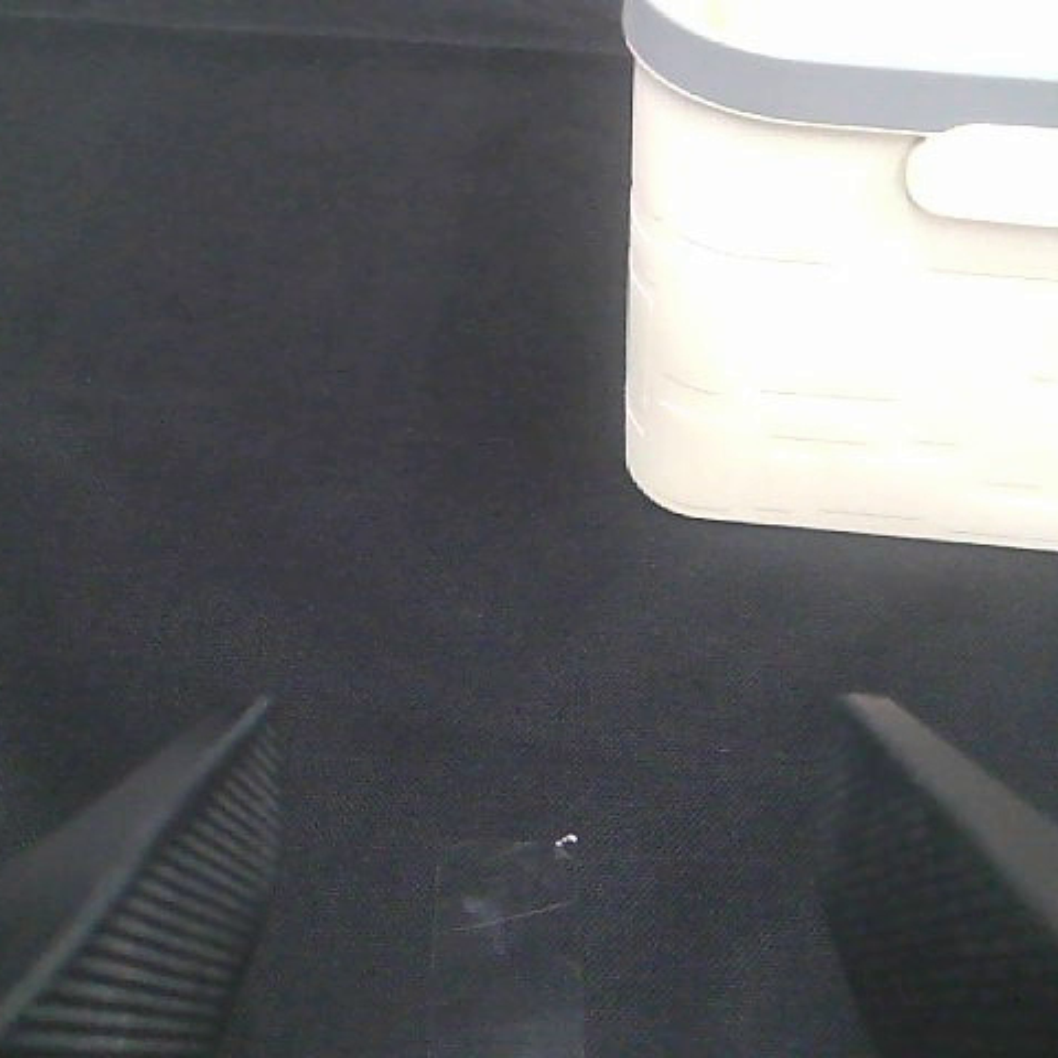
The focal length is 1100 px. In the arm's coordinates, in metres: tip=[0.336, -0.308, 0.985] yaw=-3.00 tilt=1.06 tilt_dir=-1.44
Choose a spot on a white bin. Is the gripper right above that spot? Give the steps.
White bin: pixel (922, 331)
Spot straight below the gripper: below the picture
Gap right in the picture: about 0.123 m
Gap up in the picture: about 0.204 m
Picture right, in the arm's axes = (cos(yaw), sin(yaw)) = (cos(-3.00), sin(-3.00)) = (-0.990, -0.141)
Picture up, in the arm's axes = (-sin(yaw), cos(yaw)) = (0.141, -0.990)
Move = gap right * picture right + gap up * picture up = 0.123 * (-0.990, -0.141) + 0.204 * (0.141, -0.990) = (-0.093, -0.219) m
Target = tip + move = (0.336, -0.308) + (-0.093, -0.219) = (0.243, -0.527) m
Length of the move = sqrt((-0.093)^2 + (-0.219)^2) = 0.238 m
Lined up (within 0.02 m)? 0.238 >= 0.02, so no
